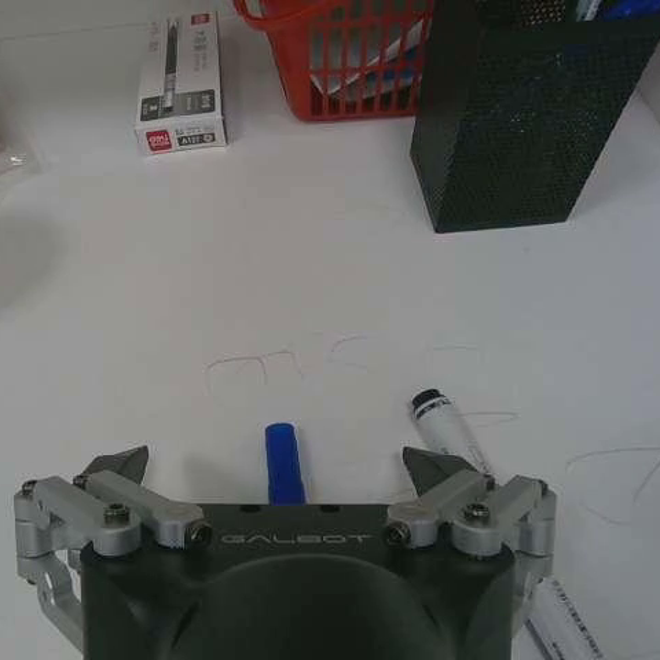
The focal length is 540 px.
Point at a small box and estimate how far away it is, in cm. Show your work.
Pixel: (179, 117)
Opposite edges: (141, 86), (219, 79)
Size in pixels = √((219 − 141)² + (86 − 79)²) = 78 px
Physical size ≈ 5.4 cm
Distance from the camera = focal length × physical size ÷ size in pixels = 540 × 5.4 ÷ 78 = 37.4 cm
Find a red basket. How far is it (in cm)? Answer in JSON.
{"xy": [349, 55], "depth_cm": 31.3}
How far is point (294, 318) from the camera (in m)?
0.276
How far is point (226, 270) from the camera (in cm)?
29.9
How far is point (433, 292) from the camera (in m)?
0.276
